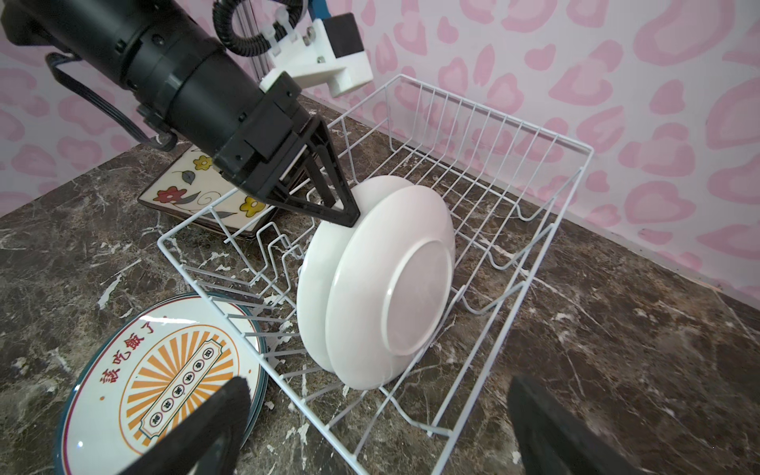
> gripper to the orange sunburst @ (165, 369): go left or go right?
left
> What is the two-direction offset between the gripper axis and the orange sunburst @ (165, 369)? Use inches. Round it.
left: 10, down: 7
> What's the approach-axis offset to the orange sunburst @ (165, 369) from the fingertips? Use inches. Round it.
6
